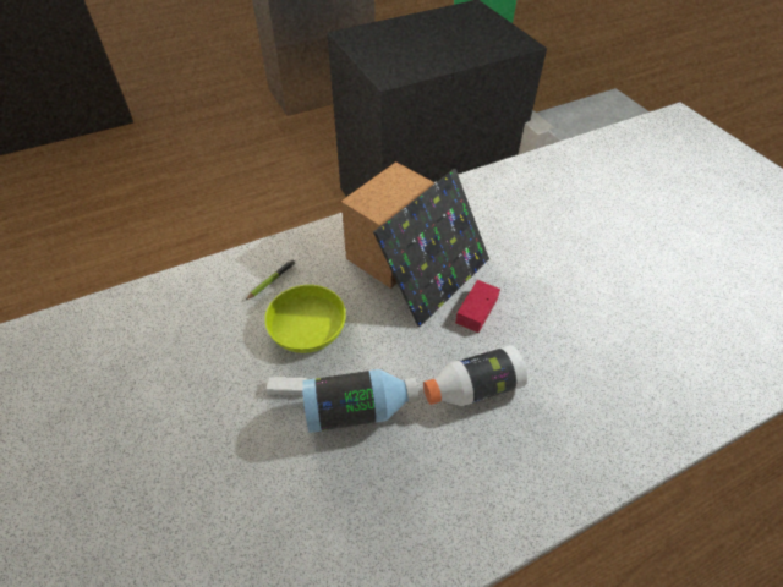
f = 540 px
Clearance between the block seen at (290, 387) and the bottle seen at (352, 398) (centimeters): 0.6
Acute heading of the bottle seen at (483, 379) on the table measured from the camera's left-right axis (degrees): 19
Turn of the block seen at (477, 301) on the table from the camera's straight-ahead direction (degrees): 29
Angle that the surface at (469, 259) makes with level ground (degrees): 58
